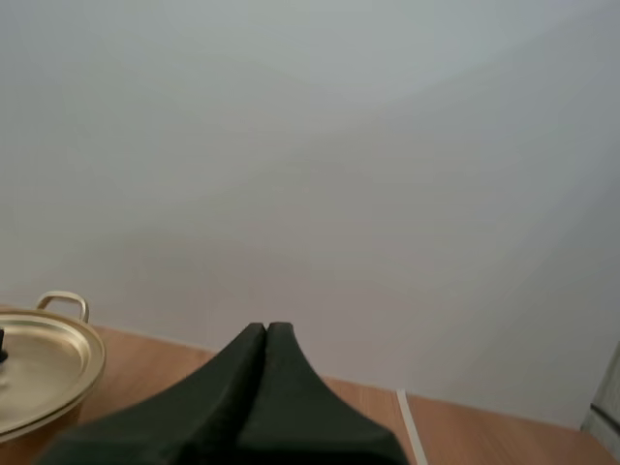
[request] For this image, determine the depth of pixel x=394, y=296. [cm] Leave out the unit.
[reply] 48.5
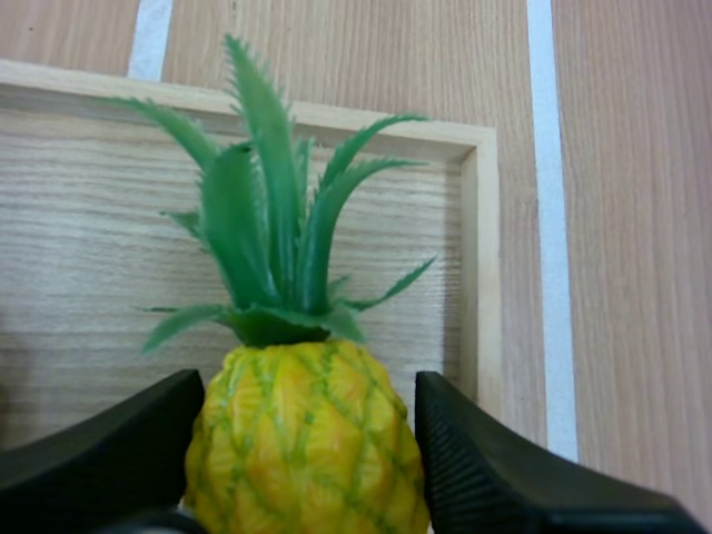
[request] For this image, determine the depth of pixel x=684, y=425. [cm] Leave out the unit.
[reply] 16.8
